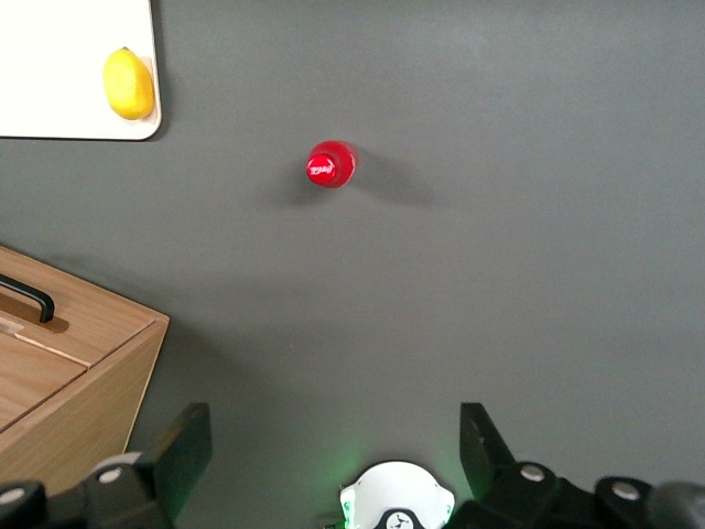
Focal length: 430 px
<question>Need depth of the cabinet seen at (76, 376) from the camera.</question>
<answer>46.1 centimeters.</answer>
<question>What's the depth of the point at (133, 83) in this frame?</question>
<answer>51.2 centimeters.</answer>
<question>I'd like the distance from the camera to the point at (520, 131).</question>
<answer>55.8 centimeters.</answer>
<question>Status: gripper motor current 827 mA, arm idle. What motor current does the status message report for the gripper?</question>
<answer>The gripper motor current is 827 mA.</answer>
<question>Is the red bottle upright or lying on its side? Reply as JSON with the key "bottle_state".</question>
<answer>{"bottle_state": "upright"}</answer>
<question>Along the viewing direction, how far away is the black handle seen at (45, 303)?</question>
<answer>50.0 centimeters.</answer>
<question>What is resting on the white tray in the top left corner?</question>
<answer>A yellow lemon</answer>
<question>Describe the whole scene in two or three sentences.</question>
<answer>A grey surface is seen from above, with a yellow lemon on a white tray at the top left and a red bottle near the top centre. A wooden cabinet with a black handle is on the left. Black gripper parts and a white rounded device with a green glow are along the bottom edge.</answer>
